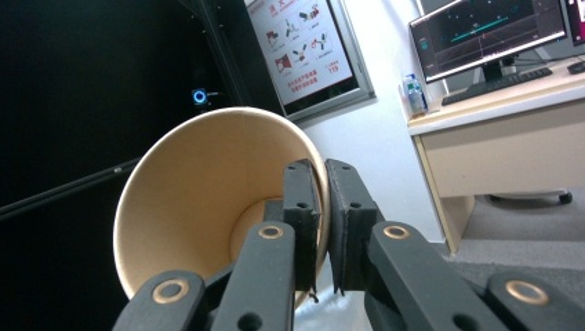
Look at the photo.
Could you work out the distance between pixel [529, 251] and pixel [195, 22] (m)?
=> 1.99
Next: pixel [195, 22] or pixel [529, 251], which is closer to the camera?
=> pixel [529, 251]
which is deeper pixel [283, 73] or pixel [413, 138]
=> pixel [283, 73]
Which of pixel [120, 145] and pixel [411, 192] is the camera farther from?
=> pixel [411, 192]
